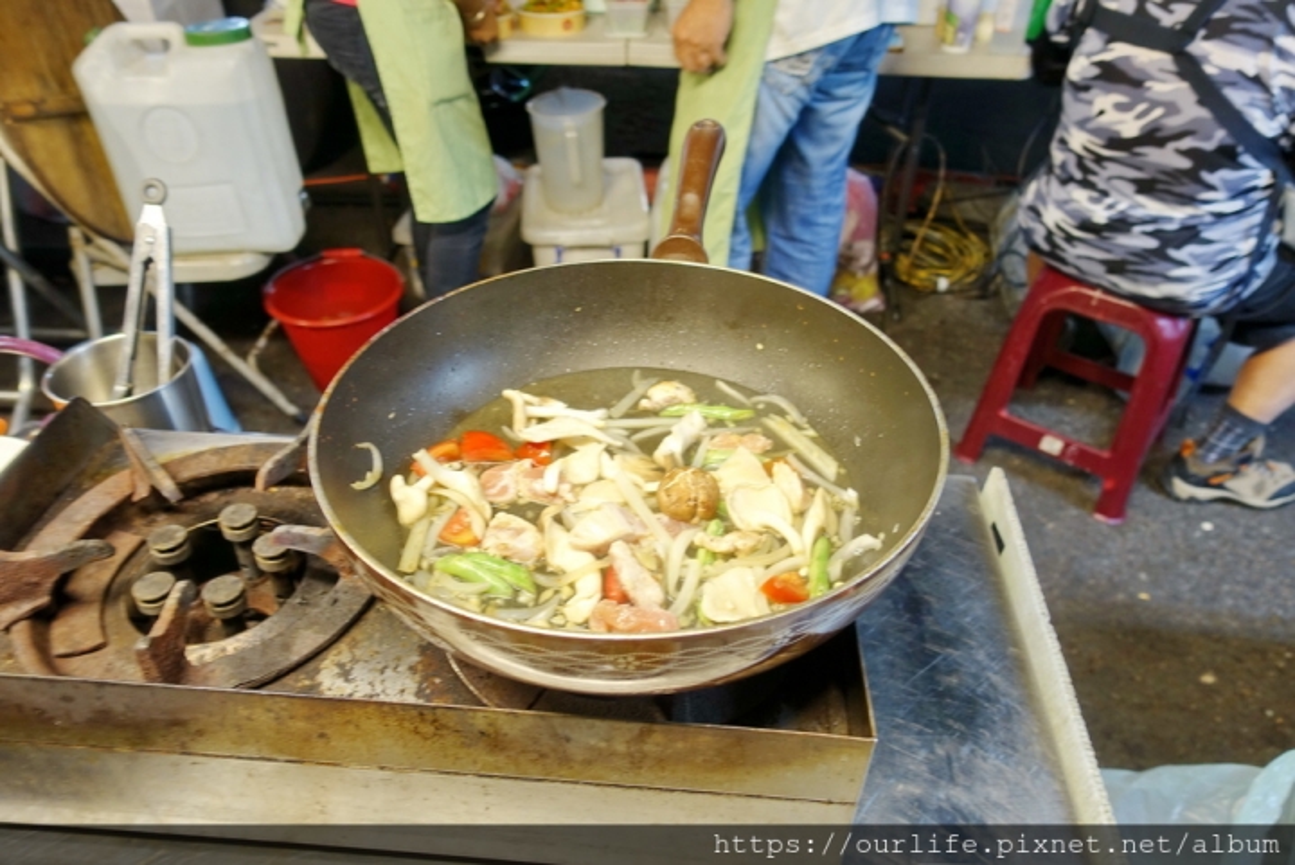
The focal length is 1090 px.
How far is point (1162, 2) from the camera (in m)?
1.32
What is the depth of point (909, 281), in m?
2.20
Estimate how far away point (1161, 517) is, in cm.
170.4
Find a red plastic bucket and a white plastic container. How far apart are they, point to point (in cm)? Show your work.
Red plastic bucket: pixel (333, 306), depth ≈ 190.9 cm
White plastic container: pixel (196, 132), depth ≈ 164.6 cm
Gap across the image ≈ 26.8 cm
Depth gap = 190.9 − 164.6 = 26.3 cm
Distance = √(gap across the image² + depth gap²) = √(26.8² + 26.3²) = 37.5 cm
